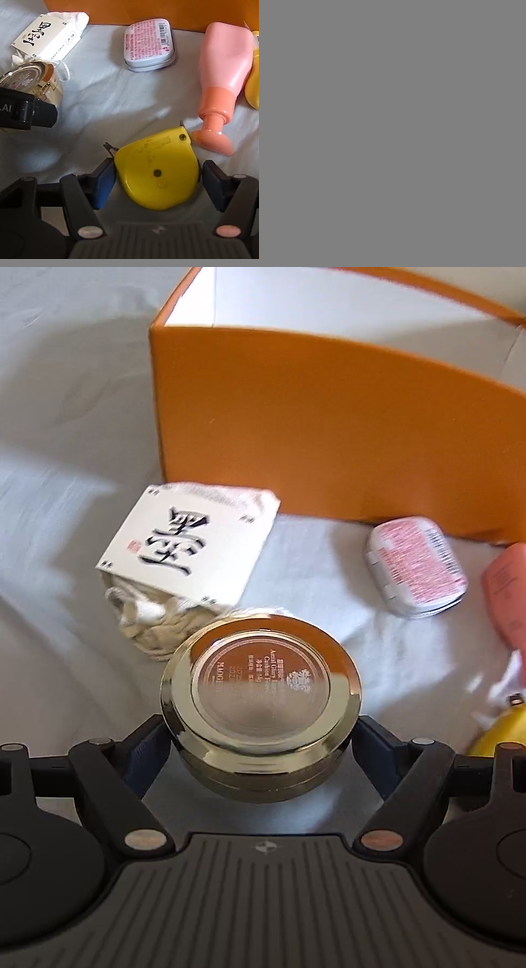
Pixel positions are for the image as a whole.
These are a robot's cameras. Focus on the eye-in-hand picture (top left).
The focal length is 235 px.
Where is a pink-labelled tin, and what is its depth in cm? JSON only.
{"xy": [150, 45], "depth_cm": 20.6}
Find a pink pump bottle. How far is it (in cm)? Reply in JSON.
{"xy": [223, 79], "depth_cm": 16.3}
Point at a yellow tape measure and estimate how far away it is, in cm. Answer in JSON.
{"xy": [158, 173], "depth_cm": 13.1}
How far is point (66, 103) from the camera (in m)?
0.210
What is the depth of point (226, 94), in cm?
16.1
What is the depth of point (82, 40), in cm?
25.0
